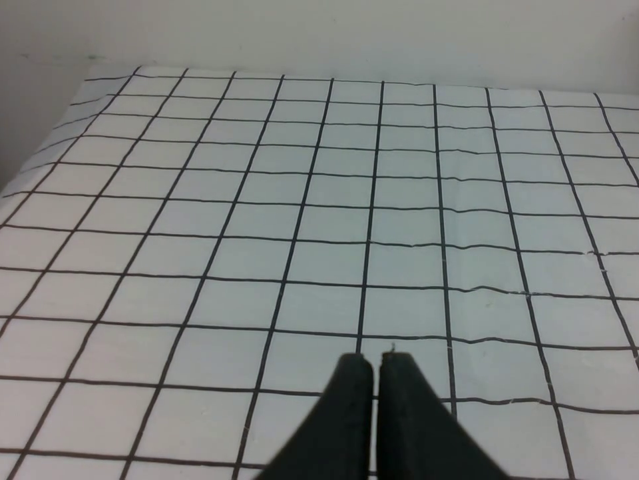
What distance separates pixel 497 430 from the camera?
26.4 centimetres

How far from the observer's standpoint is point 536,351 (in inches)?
11.73

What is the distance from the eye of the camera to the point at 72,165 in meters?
0.444

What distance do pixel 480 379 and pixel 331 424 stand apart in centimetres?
21.7

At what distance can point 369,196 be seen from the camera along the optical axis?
408 mm

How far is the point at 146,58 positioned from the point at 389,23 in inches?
8.79

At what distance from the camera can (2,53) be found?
57.5cm

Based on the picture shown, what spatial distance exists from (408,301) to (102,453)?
16.6 cm

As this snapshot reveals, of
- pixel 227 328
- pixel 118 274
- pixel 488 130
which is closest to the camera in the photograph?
pixel 227 328

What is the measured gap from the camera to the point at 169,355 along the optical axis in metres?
0.306

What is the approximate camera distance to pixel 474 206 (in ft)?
1.301

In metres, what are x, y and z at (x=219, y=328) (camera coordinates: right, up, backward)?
(-0.052, -0.046, -0.319)

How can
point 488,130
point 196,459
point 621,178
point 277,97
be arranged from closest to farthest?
point 196,459
point 621,178
point 488,130
point 277,97

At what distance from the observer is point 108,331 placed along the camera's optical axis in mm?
320

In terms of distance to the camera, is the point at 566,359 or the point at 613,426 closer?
the point at 613,426

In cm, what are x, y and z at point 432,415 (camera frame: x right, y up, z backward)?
(1.7, -2.6, -8.8)

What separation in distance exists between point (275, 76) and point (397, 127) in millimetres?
139

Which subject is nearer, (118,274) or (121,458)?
(121,458)

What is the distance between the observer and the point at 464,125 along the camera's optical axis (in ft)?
1.582

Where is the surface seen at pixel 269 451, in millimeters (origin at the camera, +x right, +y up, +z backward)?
(-22, -91, -262)

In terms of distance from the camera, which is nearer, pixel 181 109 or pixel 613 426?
pixel 613 426

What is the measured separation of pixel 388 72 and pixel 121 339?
0.343 m

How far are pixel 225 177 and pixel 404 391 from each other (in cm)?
34.8
